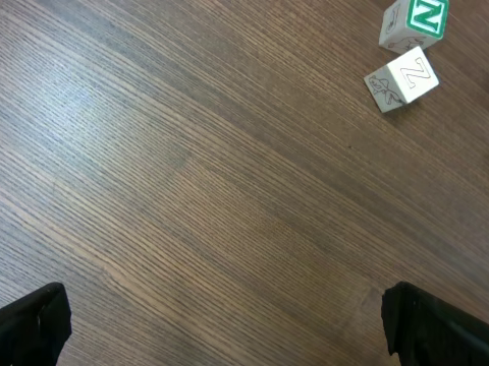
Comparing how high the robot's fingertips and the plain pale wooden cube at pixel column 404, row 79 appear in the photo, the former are lower.
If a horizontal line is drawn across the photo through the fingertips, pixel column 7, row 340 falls below it.
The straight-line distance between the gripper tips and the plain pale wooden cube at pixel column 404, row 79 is 20 cm.
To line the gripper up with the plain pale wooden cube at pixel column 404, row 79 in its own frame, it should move 12 cm to the right and 4 cm up.
